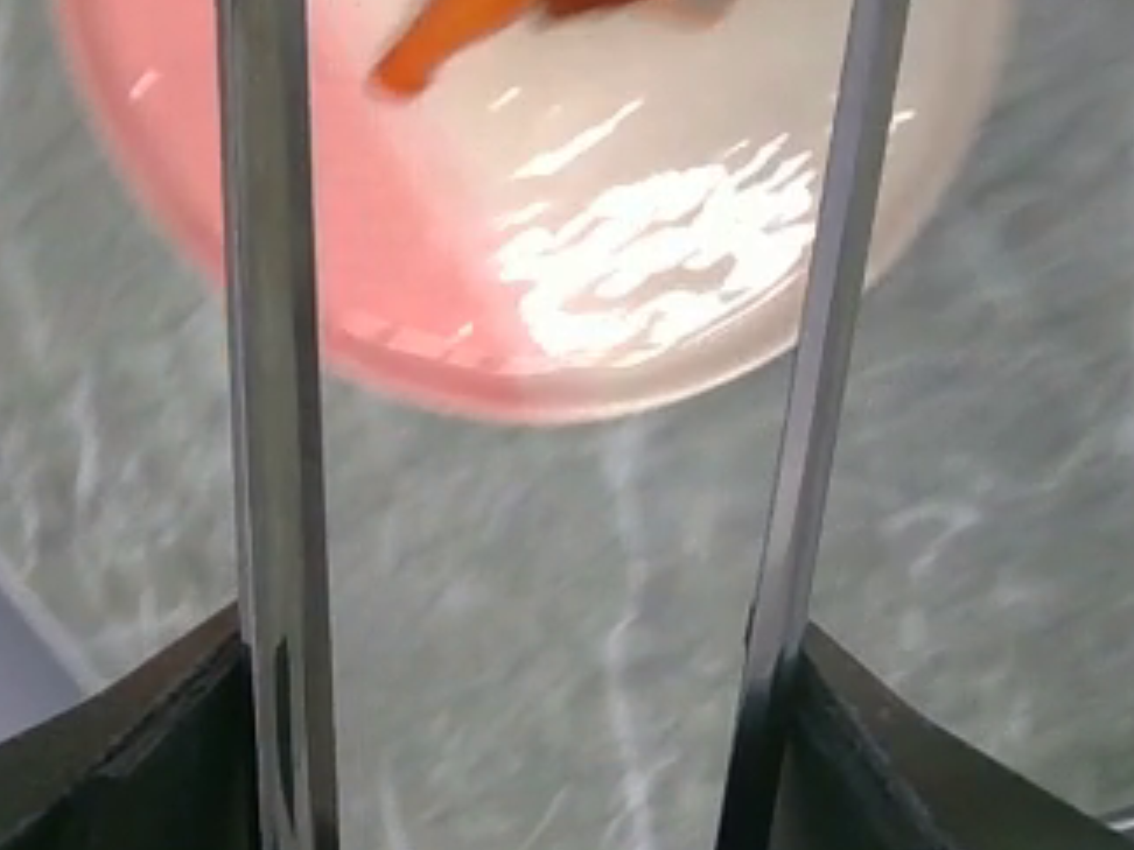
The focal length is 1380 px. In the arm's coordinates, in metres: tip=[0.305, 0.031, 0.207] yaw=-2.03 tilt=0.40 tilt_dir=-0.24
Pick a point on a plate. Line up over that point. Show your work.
Plate: at (565, 236)
Going straight down, the gripper lands at: (640, 154)
Error right in the image: about -0.018 m
Error up in the image: about -0.020 m
Image right, in the arm's axes = (cos(yaw), sin(yaw)) = (cos(-2.03), sin(-2.03)) = (-0.443, -0.896)
Image up, in the arm's axes = (-sin(yaw), cos(yaw)) = (0.896, -0.443)
Move = error right * image right + error up * image up = -0.018 * (-0.443, -0.896) + (-0.020) * (0.896, -0.443) = (-0.010, 0.025) m
Target = tip + move = (0.305, 0.031) + (-0.010, 0.025) = (0.295, 0.056) m
Length of the move = sqrt((-0.010)^2 + 0.025^2) = 0.027 m
Already lined up (within 0.02 m)? 0.027 >= 0.02, so no
